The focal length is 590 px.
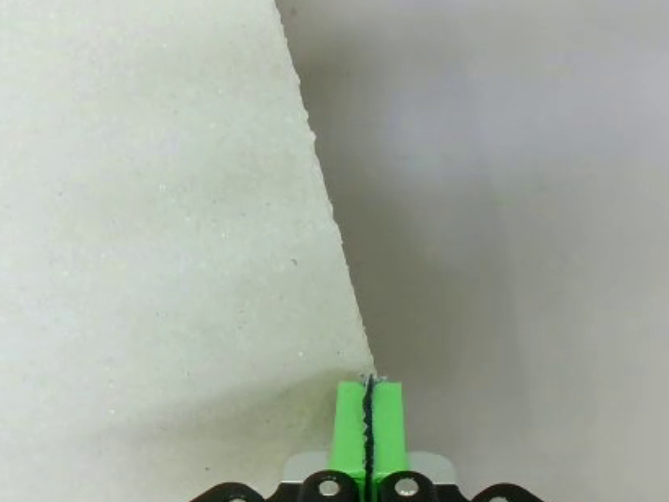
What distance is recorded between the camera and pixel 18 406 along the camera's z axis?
134mm

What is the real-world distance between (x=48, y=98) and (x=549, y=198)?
0.579 feet

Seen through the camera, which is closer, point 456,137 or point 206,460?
point 206,460

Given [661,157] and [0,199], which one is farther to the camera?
[661,157]

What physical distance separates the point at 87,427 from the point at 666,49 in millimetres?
239

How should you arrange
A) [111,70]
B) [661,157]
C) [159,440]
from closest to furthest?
[111,70] < [159,440] < [661,157]

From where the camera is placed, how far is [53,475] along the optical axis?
0.458ft

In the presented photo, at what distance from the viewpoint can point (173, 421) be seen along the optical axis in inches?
5.45

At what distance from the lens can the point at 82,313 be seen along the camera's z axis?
0.427 ft

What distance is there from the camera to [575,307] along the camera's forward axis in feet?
0.738

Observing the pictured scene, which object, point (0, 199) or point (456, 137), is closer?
point (0, 199)

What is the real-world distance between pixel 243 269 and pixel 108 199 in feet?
0.114

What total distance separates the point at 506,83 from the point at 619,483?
0.190 meters

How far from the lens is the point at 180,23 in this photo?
11.9cm

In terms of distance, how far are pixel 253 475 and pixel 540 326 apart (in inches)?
5.39

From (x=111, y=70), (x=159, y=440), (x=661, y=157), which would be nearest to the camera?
(x=111, y=70)

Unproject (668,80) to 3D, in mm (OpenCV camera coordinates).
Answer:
(132, -68, 200)

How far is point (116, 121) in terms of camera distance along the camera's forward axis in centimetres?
12.1

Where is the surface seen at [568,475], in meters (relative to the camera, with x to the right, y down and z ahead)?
(0.108, 0.103, 0.243)

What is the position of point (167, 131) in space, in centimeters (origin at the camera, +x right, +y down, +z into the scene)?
(-3.6, -2.6, 12.3)

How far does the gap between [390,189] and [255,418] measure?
0.110 metres

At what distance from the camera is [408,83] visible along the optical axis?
0.211 meters

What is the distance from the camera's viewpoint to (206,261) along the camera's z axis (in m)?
0.131
